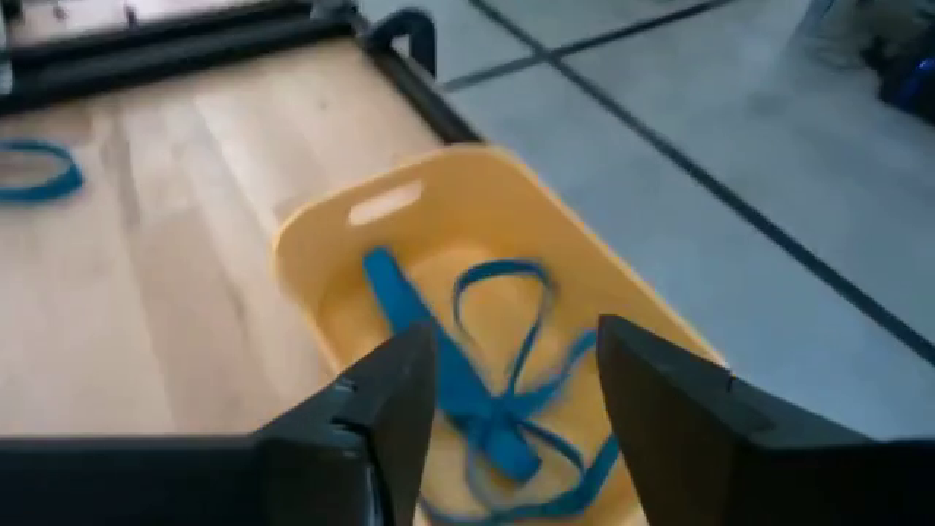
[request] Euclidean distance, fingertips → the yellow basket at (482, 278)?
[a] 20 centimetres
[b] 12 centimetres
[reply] [a]
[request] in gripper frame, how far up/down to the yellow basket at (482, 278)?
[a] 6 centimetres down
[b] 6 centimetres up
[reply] [a]
